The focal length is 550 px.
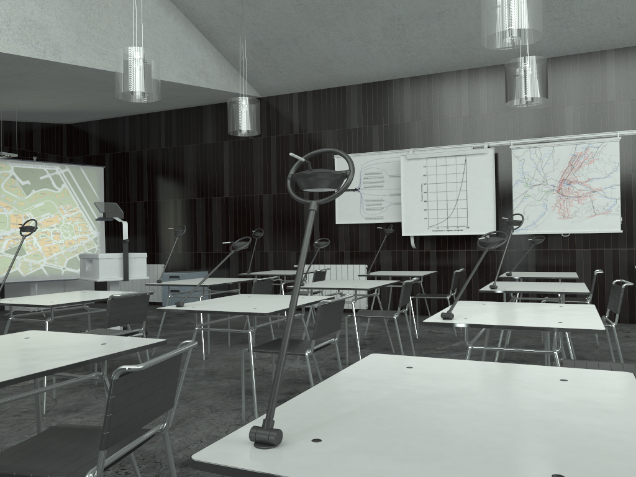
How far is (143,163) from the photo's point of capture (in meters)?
9.35

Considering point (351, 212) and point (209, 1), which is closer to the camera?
point (209, 1)

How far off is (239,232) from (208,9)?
3293mm

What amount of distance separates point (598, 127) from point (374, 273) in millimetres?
3254

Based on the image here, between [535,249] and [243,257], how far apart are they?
4.21 meters

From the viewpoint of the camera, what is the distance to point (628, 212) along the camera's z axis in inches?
253

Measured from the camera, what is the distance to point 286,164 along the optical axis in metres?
8.26

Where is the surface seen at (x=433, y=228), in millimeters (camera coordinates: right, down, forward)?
(1491, -133, 7126)

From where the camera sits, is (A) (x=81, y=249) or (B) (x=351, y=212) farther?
(A) (x=81, y=249)

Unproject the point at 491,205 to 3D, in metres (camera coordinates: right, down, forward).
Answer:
(2.16, -0.41, 6.84)

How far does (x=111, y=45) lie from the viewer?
5.65m

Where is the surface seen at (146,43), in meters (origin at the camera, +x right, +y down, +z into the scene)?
(-1.91, -2.17, 6.13)

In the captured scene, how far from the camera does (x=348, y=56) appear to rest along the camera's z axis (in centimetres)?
726

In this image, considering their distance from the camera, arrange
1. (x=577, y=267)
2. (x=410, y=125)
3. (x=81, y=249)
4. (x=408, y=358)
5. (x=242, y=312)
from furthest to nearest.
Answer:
(x=81, y=249), (x=410, y=125), (x=577, y=267), (x=242, y=312), (x=408, y=358)

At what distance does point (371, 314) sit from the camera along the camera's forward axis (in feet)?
14.8

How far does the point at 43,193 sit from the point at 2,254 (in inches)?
41.4

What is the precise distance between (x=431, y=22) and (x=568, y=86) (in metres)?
1.88

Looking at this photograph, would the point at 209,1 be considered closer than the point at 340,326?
No

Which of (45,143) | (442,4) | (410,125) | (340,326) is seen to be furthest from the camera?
(45,143)

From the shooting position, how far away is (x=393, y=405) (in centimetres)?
115

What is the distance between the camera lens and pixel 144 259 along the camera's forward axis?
584 cm

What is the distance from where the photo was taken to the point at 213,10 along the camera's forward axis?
6.67 m

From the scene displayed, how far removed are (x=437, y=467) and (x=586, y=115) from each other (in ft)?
22.4
